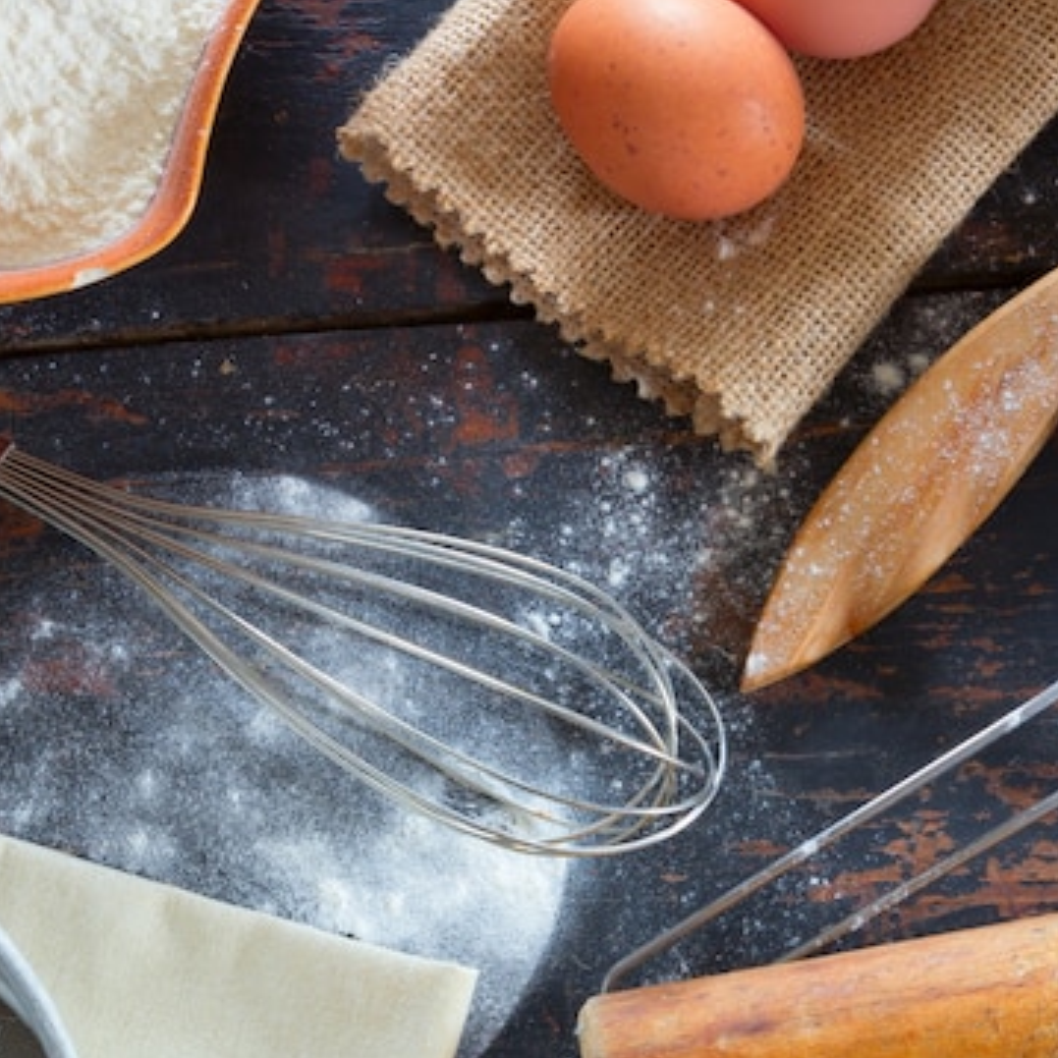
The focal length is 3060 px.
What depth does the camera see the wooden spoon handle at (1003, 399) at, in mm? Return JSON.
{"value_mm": 643}
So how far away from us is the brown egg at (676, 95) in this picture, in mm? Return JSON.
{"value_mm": 612}
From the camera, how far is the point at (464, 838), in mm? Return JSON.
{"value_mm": 659}
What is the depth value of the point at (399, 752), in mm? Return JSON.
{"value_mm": 664}
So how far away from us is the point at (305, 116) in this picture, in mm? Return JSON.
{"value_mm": 670}
